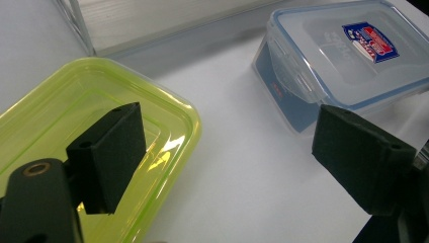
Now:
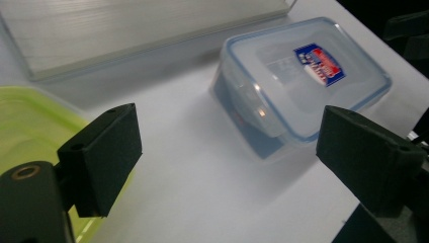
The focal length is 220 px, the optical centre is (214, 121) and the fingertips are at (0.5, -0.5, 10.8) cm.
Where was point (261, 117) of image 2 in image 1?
[301, 85]
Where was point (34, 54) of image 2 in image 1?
[96, 34]
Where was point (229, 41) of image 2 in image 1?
[276, 12]
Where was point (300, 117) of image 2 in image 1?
[344, 87]
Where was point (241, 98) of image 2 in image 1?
[283, 66]
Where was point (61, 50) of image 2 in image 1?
[116, 30]
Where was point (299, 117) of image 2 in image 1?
[343, 87]
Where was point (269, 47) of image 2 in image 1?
[317, 21]
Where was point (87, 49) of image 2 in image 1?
[138, 28]
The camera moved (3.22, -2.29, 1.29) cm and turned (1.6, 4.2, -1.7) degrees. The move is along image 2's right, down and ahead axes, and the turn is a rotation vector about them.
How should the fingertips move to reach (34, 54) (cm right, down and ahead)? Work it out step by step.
In image 1: (96, 34)
Lens distortion: small
Corrected for the turn = (96, 34) rotated by (-1.6, -4.2, 1.7) degrees = (79, 34)
Shift in x = 79 - 34 = 45 px
Pixels from centre = 79 - 214 = -135 px
Depth = (focal length * move right - pixels from centre * move ahead) / shift = (220 * 3.22 - (-135) * 1.29) / 45 = (708.4 - (-174.15)) / 45 = 882.55 / 45 = 19.6 cm
Right of the camera ≈ -16.2 cm
Down from the camera ≈ -6.1 cm
From the fingertips = (right, down, depth) - fingertips = (-16.2, -6.1, 19.6) - (0.5, -0.5, 10.8) = (-16.7, -5.6, 8.8) cm
If I closed now, would that point be between the fingertips? no
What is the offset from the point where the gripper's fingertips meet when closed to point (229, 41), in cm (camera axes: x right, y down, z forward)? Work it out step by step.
In image 1: (276, 12)
Lens distortion: small
Corrected for the turn = (276, 12) rotated by (-1.6, -4.2, 1.7) degrees = (261, 23)
Shift in x = 261 - 229 = 32 px
Pixels from centre = 261 - 214 = 47 px
Depth = (focal length * move right - pixels from centre * move ahead) / shift = (220 * 3.22 - 47 * 1.29) / 32 = (708.4 - 60.63) / 32 = 647.77 / 32 = 20.2 cm
Right of the camera = (x - centre x) * depth / focal length = (229 - 214) * 20.2 / 220 = 1.4 cm
Down from the camera = (y - centre y) * depth / focal length = (41 - 121) * 20.2 / 220 = -7.3 cm
From the fingertips = (right, down, depth) - fingertips = (1.4, -7.3, 20.2) - (0.5, -0.5, 10.8) = (0.9, -6.8, 9.4) cm
If I closed now, would that point be between the fingertips? no
